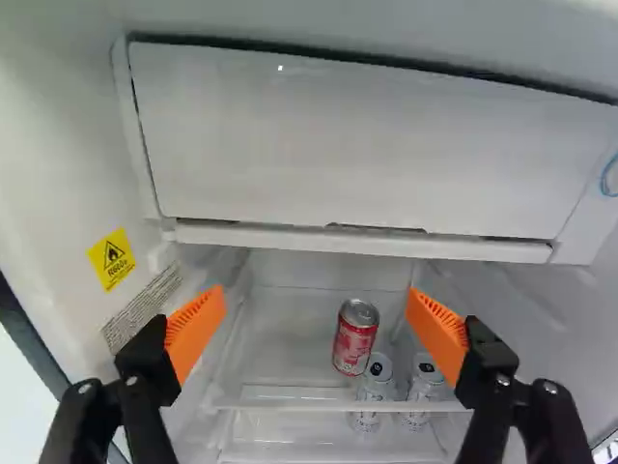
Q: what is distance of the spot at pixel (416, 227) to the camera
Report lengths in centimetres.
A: 18.6 centimeters.
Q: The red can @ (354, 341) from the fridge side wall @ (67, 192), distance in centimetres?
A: 31.0 centimeters.
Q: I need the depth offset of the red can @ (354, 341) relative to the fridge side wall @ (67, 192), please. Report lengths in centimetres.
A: 19.8 centimeters.
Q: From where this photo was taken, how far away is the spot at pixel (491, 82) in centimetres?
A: 13.5 centimeters.
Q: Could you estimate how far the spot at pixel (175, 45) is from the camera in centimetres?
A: 12.1 centimeters.
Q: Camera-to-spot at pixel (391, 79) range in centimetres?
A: 13.3 centimeters.
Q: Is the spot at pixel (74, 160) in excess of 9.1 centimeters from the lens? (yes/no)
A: Yes.
